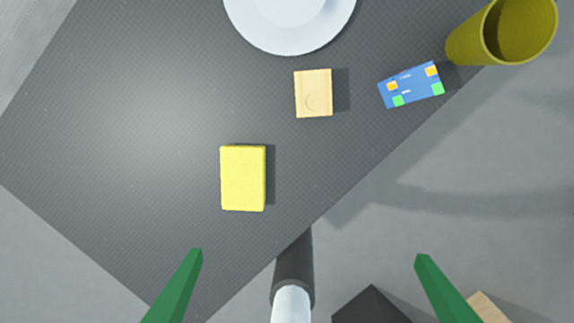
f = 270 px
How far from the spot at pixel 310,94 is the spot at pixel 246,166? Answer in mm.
159 mm.

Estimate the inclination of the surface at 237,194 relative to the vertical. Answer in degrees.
90°.

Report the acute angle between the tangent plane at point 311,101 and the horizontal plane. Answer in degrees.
1°.

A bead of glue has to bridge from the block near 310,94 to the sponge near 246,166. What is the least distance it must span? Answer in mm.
79 mm.

